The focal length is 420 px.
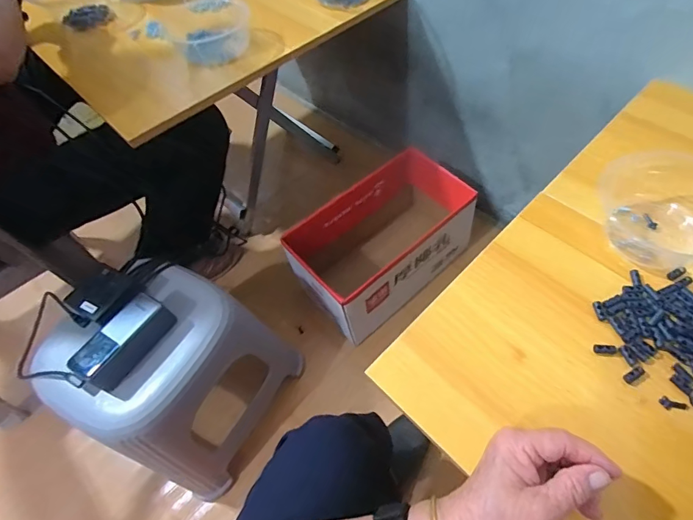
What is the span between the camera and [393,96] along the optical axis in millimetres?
1184

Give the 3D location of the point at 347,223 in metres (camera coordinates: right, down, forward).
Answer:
(0.007, -0.083, 0.939)

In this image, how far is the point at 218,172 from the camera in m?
0.862

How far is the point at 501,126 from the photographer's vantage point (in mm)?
810

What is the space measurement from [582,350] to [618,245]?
0.413 ft

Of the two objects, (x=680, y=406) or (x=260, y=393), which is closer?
(x=680, y=406)

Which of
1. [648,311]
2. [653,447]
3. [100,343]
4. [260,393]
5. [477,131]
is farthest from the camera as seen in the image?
[477,131]

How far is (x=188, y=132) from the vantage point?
2.416 feet

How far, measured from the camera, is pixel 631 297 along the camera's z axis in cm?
37.6

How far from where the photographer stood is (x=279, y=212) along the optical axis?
4.001 feet

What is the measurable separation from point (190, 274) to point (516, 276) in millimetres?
534

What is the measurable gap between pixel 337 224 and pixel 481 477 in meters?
0.687

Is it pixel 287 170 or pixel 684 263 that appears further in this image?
pixel 287 170

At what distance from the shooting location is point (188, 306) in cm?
67.4

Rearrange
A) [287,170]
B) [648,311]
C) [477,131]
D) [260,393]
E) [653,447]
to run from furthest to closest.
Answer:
[287,170] > [477,131] > [260,393] > [648,311] > [653,447]

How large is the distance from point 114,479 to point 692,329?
94.1 centimetres

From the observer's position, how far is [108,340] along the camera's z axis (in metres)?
0.604

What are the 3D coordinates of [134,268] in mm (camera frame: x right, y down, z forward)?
(-330, 11, 711)

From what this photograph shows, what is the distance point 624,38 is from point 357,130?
0.855m

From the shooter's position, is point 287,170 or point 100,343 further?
point 287,170

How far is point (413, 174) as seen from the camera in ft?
3.153

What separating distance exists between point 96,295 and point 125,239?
56.5 cm

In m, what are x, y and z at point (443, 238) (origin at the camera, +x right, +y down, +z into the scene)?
(0.209, -0.046, 0.867)
